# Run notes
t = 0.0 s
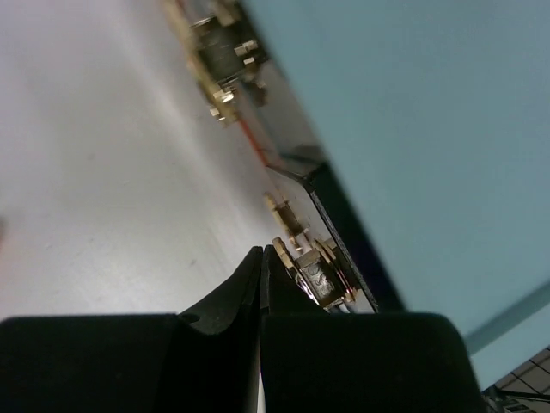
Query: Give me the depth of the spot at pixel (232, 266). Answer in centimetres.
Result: 22.9
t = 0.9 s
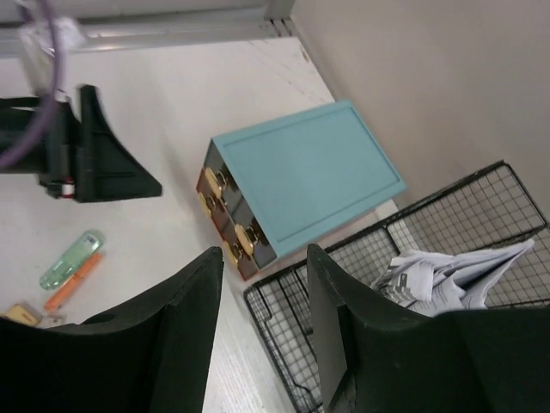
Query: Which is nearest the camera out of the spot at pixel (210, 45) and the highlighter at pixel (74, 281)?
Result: highlighter at pixel (74, 281)
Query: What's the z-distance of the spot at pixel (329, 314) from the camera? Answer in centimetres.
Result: 9.5
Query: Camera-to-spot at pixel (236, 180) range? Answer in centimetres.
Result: 39.1
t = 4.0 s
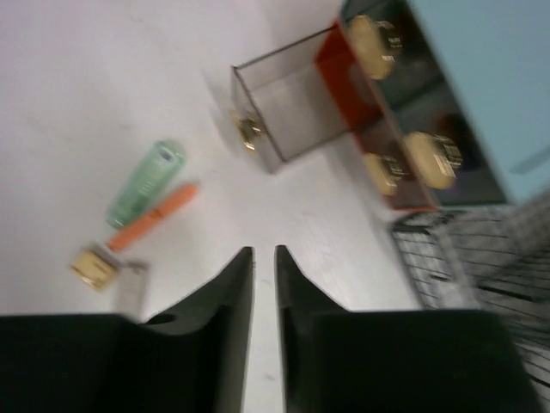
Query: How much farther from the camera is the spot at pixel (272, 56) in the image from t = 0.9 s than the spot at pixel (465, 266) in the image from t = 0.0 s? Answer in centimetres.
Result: 61.4
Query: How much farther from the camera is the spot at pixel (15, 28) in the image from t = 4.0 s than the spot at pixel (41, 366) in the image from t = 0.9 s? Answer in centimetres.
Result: 24.4
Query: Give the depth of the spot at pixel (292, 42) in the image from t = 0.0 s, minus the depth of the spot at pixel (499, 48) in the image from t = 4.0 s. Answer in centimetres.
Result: -11.6
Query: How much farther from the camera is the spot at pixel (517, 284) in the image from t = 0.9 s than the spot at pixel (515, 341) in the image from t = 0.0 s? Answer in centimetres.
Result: 41.8
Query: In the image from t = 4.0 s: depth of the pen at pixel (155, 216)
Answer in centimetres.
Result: 28.0
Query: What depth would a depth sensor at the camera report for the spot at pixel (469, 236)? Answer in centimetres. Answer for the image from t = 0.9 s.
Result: 52.9
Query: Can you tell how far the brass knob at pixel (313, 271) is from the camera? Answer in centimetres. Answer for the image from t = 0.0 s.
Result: 13.1
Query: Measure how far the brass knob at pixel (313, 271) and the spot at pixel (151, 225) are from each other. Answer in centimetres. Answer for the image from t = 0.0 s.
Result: 12.6
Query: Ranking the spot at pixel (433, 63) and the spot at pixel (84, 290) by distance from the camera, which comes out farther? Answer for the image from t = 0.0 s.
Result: spot at pixel (84, 290)
